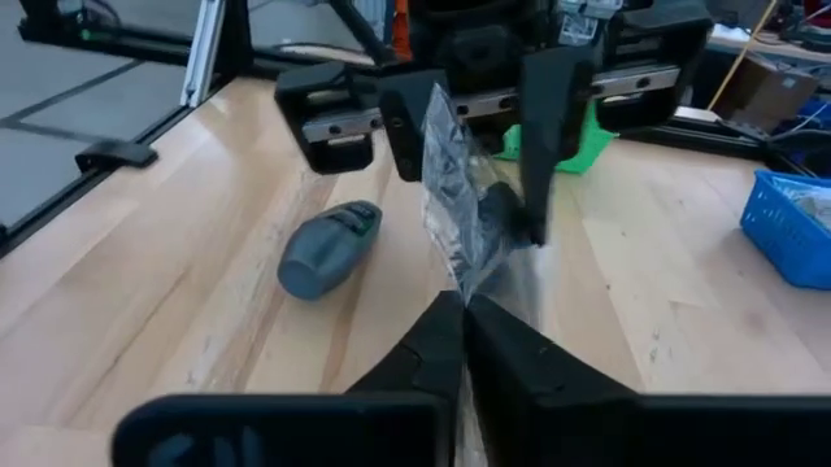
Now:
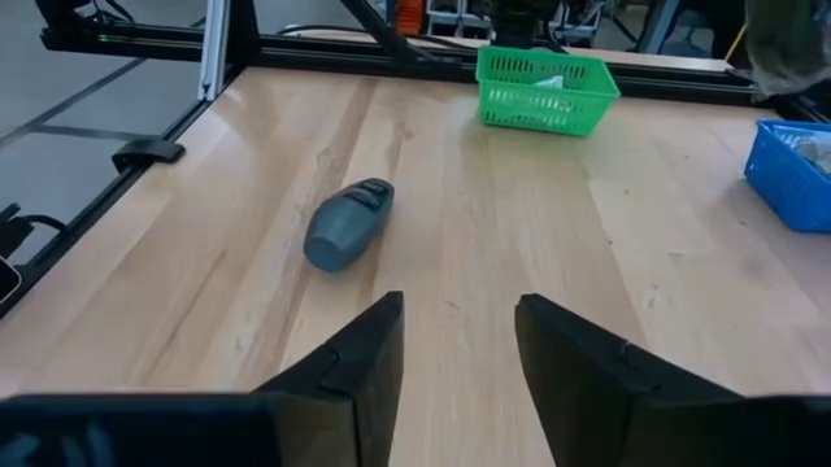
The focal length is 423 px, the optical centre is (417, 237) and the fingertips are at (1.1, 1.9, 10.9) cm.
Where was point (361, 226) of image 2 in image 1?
[344, 252]
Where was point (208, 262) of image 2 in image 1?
[170, 278]
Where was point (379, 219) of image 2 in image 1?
[364, 246]
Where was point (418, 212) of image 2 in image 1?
[406, 240]
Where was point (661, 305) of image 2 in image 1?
[662, 358]
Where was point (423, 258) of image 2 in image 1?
[409, 291]
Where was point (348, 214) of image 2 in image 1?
[331, 238]
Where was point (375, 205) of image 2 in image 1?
[361, 230]
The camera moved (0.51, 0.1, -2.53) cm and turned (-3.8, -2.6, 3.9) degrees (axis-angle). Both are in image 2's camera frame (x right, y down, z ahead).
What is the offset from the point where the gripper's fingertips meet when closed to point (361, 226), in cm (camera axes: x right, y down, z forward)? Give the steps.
In image 1: (344, 252)
Lens distortion: small
Without the rotation = (344, 252) rotated by (3.8, 2.6, -3.9) degrees = (364, 228)
Shift in x = 364 - 361 = 3 px, too small to triangulate
Depth by eye ≈ 28.6 cm
Right of the camera = (x - centre x) * depth / focal length = (361 - 417) * 28.6 / 423 = -3.8 cm
Down from the camera = (y - centre y) * depth / focal length = (226 - 237) * 28.6 / 423 = -0.7 cm
From the fingertips = (right, down, depth) - fingertips = (-3.8, -0.7, 28.6) - (1.1, 1.9, 10.9) = (-4.9, -2.6, 17.7) cm
Would the fingertips close on that exact spot? no
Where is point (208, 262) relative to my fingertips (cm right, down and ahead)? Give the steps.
In image 1: (170, 278)
Lens distortion: small
Without the rotation = (170, 278) rotated by (3.8, 2.6, -3.9) degrees = (199, 265)
Shift in x = 199 - 208 = -9 px, too small to triangulate
Depth by eye ≈ 30.4 cm
Right of the camera = (x - centre x) * depth / focal length = (208 - 417) * 30.4 / 423 = -15.0 cm
Down from the camera = (y - centre y) * depth / focal length = (262 - 237) * 30.4 / 423 = 1.8 cm
From the fingertips = (right, down, depth) - fingertips = (-15.0, 1.8, 30.4) - (1.1, 1.9, 10.9) = (-16.1, -0.1, 19.5) cm
Would the fingertips close on that exact spot? no
